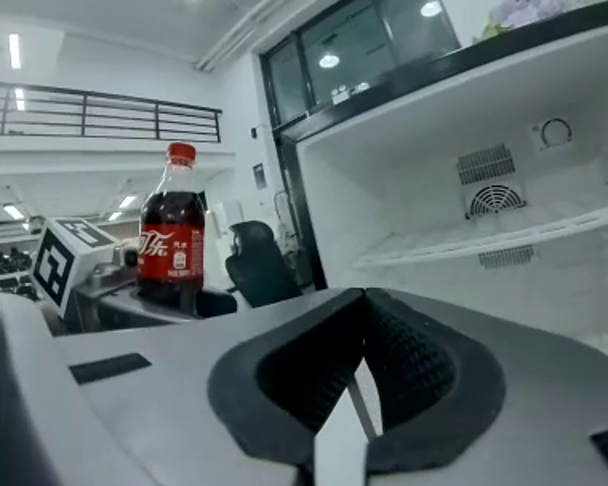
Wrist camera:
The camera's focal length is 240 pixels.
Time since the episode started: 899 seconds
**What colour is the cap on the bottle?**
The bottle's cap is red.

**Give me the direct distance from pixel [364, 16] to the shelf at [506, 227]. In meters, please. Round it. Use a full sentence.**
Between pixel [364, 16] and the shelf at [506, 227], the distance is 4.2m.

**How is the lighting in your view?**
The scene is fairly well lit by indoor lights, with several bright ceiling lamps in view.

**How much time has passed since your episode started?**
899 seconds

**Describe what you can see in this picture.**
A gripper with dark, textured fingers is in the foreground, with a bottle of dark soda and a black-and-white marker cube to the left, an open, empty white fridge-like compartment to the right, and a large indoor space with a railed upper level behind.

